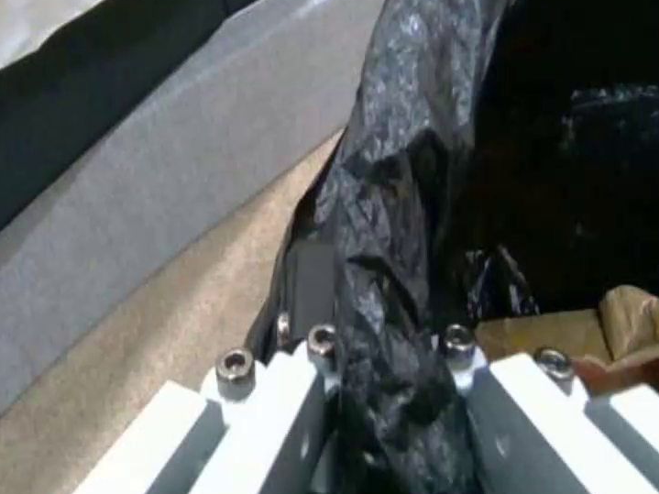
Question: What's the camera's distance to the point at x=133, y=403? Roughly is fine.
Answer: The camera is 0.48 metres from the point at x=133, y=403.

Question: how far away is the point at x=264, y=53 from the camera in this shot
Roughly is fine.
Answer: Roughly 0.50 metres from the viewpoint.

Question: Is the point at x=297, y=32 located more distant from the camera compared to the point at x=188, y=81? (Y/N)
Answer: Y

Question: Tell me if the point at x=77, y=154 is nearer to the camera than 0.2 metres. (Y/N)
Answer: N

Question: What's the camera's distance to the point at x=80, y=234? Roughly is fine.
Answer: Close to 0.44 metres.

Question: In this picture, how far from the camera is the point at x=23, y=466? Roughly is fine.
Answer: It's 0.45 metres away.

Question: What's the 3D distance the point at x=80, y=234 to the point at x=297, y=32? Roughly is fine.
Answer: My estimate is 0.29 metres.

